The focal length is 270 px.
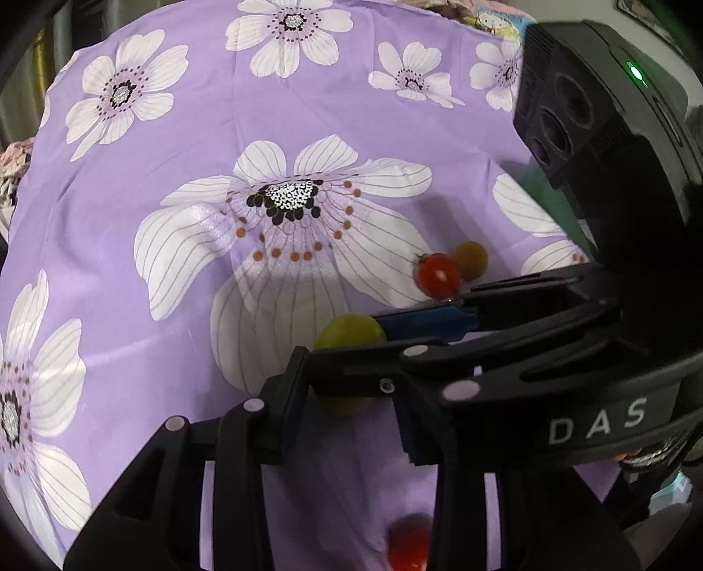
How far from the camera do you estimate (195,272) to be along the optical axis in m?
0.124

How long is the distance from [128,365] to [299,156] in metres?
0.228

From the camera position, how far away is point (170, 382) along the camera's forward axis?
113mm

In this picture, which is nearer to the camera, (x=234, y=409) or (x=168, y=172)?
(x=234, y=409)

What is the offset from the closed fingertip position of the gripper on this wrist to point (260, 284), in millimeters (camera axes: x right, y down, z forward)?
(-53, -36, 20)

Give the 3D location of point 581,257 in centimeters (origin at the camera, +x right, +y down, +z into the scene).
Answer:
(21.3, -2.8, 18.2)

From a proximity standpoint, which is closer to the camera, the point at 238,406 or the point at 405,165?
the point at 238,406

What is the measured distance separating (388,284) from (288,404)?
0.112m

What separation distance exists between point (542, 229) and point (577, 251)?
0.137 feet

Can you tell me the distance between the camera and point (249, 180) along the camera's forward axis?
0.674ft

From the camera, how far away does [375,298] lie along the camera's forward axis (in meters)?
0.168

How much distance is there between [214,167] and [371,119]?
0.213 meters

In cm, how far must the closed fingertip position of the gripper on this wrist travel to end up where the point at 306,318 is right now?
3.7

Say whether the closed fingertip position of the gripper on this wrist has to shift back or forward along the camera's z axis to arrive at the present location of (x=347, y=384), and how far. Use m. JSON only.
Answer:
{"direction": "back", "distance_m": 0.045}

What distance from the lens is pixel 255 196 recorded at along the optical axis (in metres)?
0.157

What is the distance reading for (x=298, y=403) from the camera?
0.084 metres

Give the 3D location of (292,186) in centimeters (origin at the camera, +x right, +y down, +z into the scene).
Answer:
(-4.0, -6.7, 16.7)

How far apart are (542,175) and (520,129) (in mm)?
158

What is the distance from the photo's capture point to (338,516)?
0.090 metres

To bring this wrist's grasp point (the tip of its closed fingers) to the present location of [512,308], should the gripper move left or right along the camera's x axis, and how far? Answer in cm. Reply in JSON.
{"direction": "right", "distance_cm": 7.1}

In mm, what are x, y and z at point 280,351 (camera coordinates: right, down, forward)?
(-37, 33, 131)

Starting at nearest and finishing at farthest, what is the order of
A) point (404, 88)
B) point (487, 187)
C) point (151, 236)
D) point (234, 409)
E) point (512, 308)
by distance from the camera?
point (234, 409) < point (512, 308) < point (151, 236) < point (487, 187) < point (404, 88)

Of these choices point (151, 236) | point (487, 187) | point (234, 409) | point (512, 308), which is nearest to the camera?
point (234, 409)

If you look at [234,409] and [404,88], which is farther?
[404,88]

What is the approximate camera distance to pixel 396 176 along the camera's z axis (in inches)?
7.68

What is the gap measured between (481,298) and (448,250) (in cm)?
9.3

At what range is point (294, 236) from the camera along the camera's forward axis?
164 millimetres
